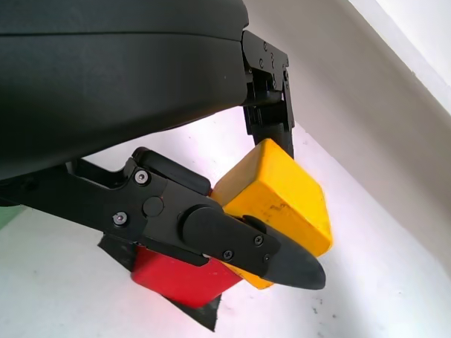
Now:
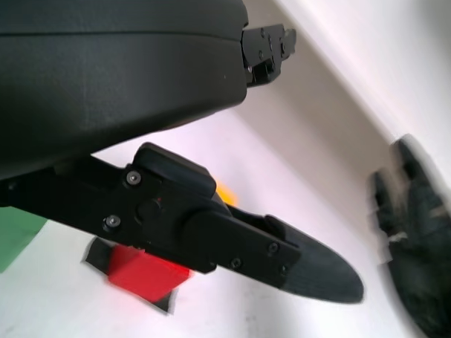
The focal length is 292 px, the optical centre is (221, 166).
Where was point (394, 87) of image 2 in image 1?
out of view
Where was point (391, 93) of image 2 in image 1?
out of view
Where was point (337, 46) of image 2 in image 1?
[436, 4]
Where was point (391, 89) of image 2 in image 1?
out of view
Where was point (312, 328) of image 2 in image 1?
out of view
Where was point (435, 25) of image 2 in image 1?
out of view
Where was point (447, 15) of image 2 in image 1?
out of view
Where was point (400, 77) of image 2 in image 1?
out of view
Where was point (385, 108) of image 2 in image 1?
out of view
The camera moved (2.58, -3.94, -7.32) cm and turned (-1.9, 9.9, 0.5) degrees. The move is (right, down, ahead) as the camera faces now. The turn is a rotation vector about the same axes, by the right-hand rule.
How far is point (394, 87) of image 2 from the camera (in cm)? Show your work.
Same point in image 1: out of view, so can't triangulate
Estimated depth: about 62.1 cm
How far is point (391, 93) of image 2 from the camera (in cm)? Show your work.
Same point in image 1: out of view, so can't triangulate
Estimated depth: about 62.9 cm
